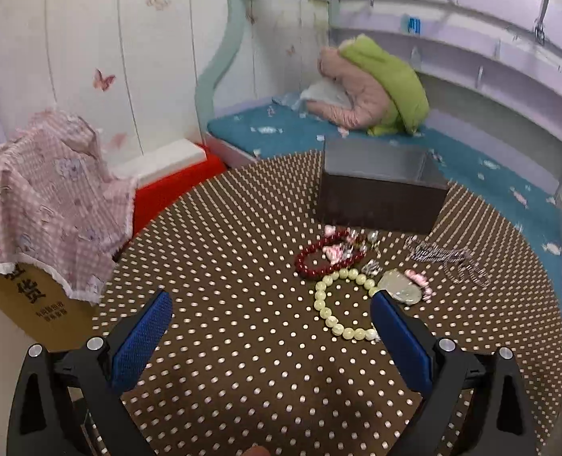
[request] If you stretched a string from the spot at x=447, y=213 straight to the spot at x=459, y=164, how long would it be?
(A) 997.6 cm
(B) 467.4 cm
(C) 102.6 cm
(D) 219.0 cm
[reply] (C)
[request] So how far away from us is the spot at x=217, y=152 in this picture?
(A) 67.7 cm
(B) 132.0 cm
[reply] (B)
[request] how far between the spot at x=354, y=230 and the spot at x=217, y=152
(A) 123.4 cm
(B) 72.6 cm
(C) 209.7 cm
[reply] (A)
